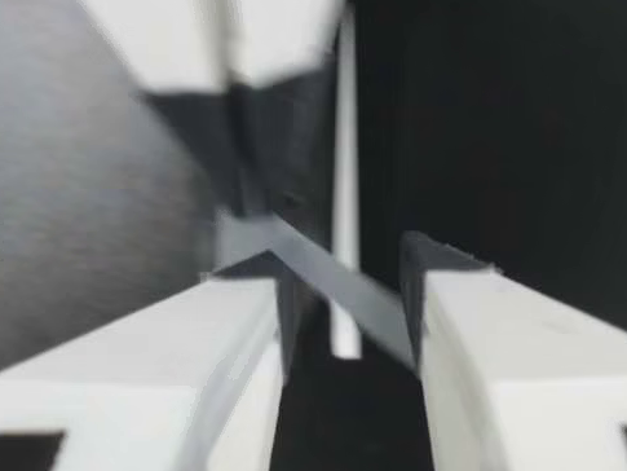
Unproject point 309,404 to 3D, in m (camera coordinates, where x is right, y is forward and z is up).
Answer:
(-0.002, 0.359, -0.074)

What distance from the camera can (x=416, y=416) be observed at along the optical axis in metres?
0.35

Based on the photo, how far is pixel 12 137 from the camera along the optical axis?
0.35m

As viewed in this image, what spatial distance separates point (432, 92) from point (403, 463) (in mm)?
160

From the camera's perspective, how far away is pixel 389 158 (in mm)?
335

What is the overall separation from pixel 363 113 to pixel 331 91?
1.6cm

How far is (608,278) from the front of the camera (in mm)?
331

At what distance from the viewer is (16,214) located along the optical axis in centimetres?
36.2

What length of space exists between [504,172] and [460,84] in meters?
0.04

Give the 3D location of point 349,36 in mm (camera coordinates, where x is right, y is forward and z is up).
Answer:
(14, 327, 78)

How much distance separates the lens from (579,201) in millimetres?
327

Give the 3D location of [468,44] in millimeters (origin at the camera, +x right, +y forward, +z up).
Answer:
(60, 322, 74)

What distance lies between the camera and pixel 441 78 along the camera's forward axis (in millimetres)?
325

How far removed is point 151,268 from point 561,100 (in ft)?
0.60

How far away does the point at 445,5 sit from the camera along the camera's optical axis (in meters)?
0.32

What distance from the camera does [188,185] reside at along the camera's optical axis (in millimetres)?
348

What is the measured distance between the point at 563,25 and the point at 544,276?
0.324ft

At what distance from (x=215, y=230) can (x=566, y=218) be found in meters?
0.14
